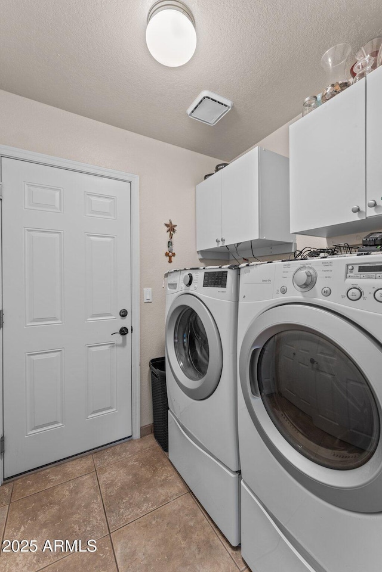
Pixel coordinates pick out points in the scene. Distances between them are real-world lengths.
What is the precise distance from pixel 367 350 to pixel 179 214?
1.94 m

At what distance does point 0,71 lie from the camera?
1487 millimetres

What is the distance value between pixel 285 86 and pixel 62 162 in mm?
1577

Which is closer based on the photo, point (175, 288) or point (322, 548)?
point (322, 548)

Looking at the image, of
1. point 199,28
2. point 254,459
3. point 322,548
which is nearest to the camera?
point 322,548

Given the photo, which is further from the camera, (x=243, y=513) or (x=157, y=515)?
(x=157, y=515)

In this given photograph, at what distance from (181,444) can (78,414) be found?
826mm

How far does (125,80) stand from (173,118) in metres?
0.45

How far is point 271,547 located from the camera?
3.26 feet

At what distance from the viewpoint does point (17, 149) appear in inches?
65.1

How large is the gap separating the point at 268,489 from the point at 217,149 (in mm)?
2500

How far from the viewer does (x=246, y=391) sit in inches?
41.7

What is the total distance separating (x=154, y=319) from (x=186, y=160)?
4.97 ft

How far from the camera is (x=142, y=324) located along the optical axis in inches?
84.7

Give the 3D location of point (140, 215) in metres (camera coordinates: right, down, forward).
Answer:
(-0.43, -0.60, 2.13)

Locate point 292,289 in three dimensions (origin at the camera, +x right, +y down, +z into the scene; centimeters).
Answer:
(36, 1, 88)

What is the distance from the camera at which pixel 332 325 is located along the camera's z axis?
0.75 metres

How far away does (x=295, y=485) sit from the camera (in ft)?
2.88

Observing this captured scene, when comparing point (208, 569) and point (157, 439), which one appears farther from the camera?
point (157, 439)

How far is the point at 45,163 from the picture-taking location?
68.9 inches

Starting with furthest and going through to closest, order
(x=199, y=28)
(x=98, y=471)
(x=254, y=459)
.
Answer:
(x=98, y=471) → (x=199, y=28) → (x=254, y=459)

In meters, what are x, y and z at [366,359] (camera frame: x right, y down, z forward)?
(0.47, 0.20, 0.67)

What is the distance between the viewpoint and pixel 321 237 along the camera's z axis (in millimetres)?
1604
